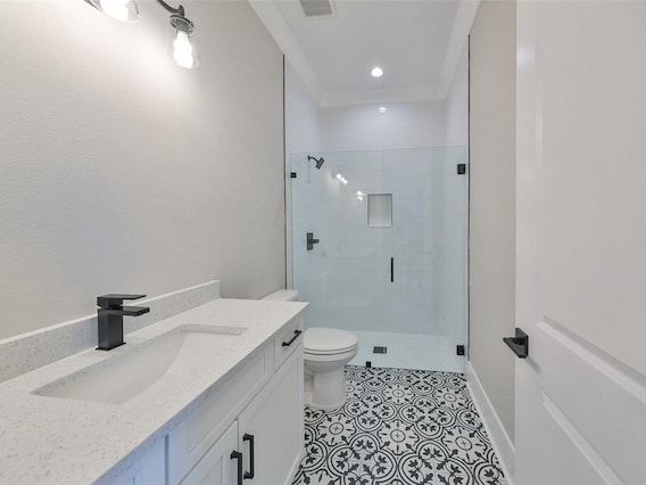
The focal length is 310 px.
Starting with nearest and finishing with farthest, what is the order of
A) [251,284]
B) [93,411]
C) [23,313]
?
1. [93,411]
2. [23,313]
3. [251,284]

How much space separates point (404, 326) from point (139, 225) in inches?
100

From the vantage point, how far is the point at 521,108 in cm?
90

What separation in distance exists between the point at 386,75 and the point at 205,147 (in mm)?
2317

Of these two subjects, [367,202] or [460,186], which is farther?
[367,202]

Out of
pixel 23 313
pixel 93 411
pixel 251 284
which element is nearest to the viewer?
pixel 93 411

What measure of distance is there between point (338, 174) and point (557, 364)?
2646 mm

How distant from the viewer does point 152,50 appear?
4.07 ft

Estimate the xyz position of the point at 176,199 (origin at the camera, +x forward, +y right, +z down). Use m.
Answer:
(1.37, -0.65, -0.19)

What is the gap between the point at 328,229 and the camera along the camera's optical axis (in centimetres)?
315

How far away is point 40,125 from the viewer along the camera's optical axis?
0.85 m

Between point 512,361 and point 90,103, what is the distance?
1980 millimetres

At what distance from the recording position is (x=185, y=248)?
56.3 inches

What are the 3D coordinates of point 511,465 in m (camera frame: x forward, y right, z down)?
(1.44, 0.85, 1.01)

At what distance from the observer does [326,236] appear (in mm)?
3147

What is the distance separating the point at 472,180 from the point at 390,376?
1639 millimetres

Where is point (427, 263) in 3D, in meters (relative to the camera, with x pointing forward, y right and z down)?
(3.01, 0.99, 0.20)

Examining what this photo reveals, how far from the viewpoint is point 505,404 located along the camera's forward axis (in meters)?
1.57

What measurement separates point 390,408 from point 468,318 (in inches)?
36.8

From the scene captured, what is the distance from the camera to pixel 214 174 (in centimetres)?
167

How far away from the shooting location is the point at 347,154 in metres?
3.09

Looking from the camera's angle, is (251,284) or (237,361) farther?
(251,284)

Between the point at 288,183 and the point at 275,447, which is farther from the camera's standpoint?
the point at 288,183
